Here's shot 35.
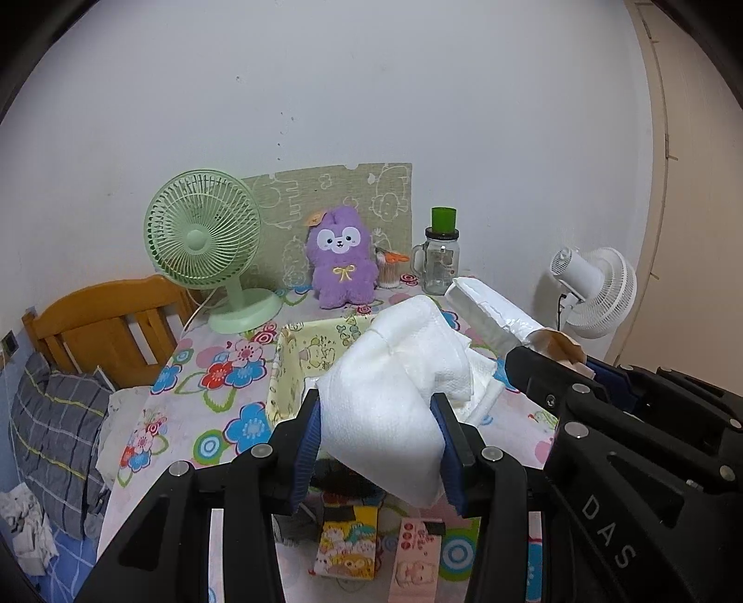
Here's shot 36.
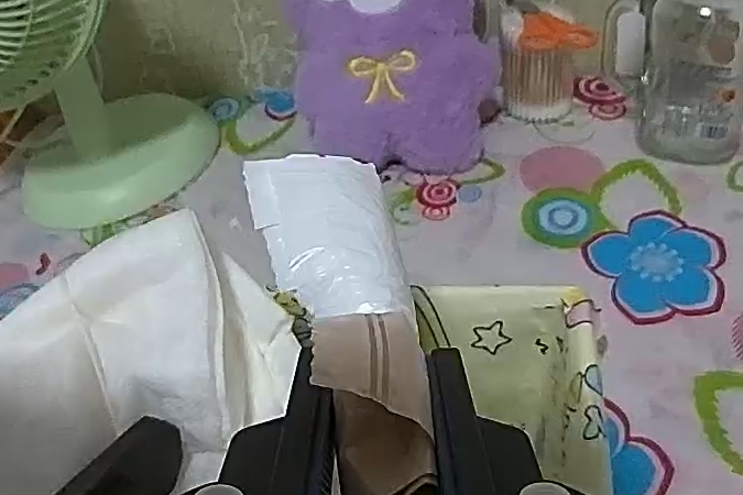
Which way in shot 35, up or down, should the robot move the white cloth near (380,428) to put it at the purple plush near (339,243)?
Up
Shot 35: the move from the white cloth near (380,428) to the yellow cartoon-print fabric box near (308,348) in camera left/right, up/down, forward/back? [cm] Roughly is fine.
9 centimetres left, then 0 centimetres up, then 28 centimetres forward
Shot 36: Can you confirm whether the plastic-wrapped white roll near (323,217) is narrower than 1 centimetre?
No
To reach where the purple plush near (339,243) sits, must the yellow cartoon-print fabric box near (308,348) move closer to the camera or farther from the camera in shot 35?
Farther
